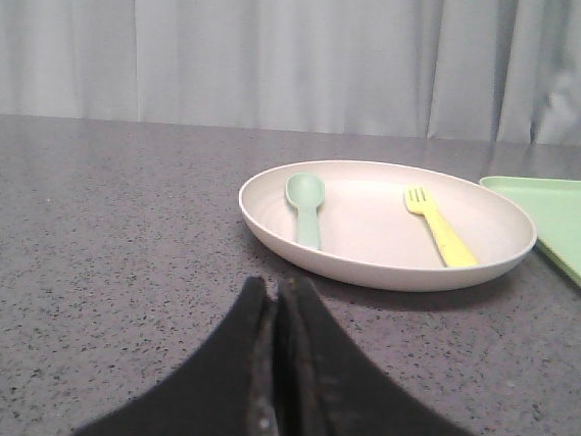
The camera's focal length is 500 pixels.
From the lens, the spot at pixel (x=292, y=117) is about 29.8 inches away.
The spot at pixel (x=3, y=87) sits 28.9 inches from the camera.
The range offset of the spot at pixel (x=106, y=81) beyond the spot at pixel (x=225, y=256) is 14.5 inches.
